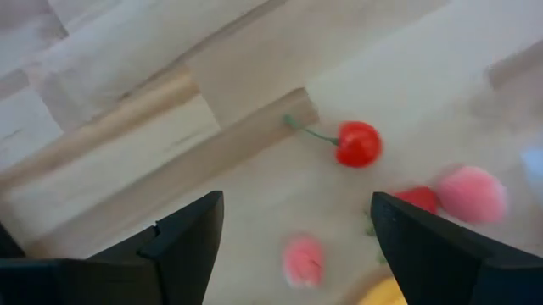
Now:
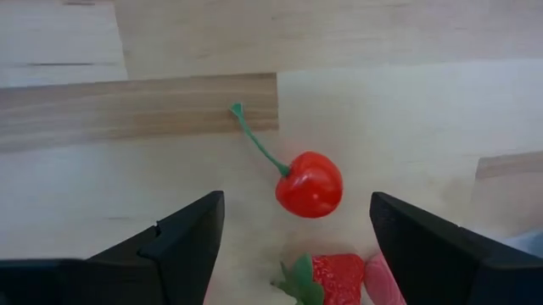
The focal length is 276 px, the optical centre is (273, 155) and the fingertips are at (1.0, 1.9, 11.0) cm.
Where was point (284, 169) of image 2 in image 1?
[335, 141]
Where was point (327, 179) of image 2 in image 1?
[366, 134]
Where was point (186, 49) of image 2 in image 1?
[246, 97]
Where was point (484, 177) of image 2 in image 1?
[499, 84]
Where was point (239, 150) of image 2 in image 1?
[300, 144]
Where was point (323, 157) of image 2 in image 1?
[358, 123]
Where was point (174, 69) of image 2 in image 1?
[244, 112]
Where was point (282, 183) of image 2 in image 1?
[338, 150]
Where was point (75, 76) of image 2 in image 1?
[193, 142]
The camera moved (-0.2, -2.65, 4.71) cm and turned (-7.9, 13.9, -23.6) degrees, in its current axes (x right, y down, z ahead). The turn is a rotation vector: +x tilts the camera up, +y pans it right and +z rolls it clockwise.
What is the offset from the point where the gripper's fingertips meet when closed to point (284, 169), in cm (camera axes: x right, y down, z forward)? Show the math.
Same point in image 1: (335, 141)
Lens distortion: small
Corrected for the turn = (335, 141) rotated by (7.9, -13.9, 23.6) degrees = (277, 116)
Disparity in y = 116 − 169 = -53 px
Pixels from centre = 116 − 155 = -39 px
Depth = (focal length × move down − pixels from centre × move ahead) ÷ disparity = (276 × (-2.65) − (-39) × 4.71) ÷ (-53) = (-731.4 − (-183.69)) ÷ (-53) = -547.71 ÷ (-53) = 10.3 cm
Right of the camera = (x − centre x) × depth ÷ focal length = (284 − 273) × 10.3 ÷ 276 = 0.4 cm
Down from the camera = (y − centre y) × depth ÷ focal length = (169 − 155) × 10.3 ÷ 276 = 0.5 cm
Offset = (right, down, depth) − fingertips = (0.4, 0.5, 10.3) − (1.0, 1.9, 11.0) = (-0.6, -1.4, -0.7) cm
Between the fingers? maybe
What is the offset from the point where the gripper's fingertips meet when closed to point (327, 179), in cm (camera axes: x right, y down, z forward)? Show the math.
Same point in image 1: (366, 134)
Lens distortion: small
Corrected for the turn = (366, 134) rotated by (7.9, -13.9, 23.6) degrees = (306, 123)
Disparity in y = 123 − 179 = -56 px
Pixels from centre = 123 − 155 = -32 px
Depth = (focal length × move down − pixels from centre × move ahead) ÷ disparity = (276 × (-2.65) − (-32) × 4.71) ÷ (-56) = (-731.4 − (-150.72)) ÷ (-56) = -580.68 ÷ (-56) = 10.4 cm
Right of the camera = (x − centre x) × depth ÷ focal length = (327 − 273) × 10.4 ÷ 276 = 2.0 cm
Down from the camera = (y − centre y) × depth ÷ focal length = (179 − 155) × 10.4 ÷ 276 = 0.9 cm
Offset = (right, down, depth) − fingertips = (2.0, 0.9, 10.4) − (1.0, 1.9, 11.0) = (1.0, -1.0, -0.6) cm
Between the fingers? maybe
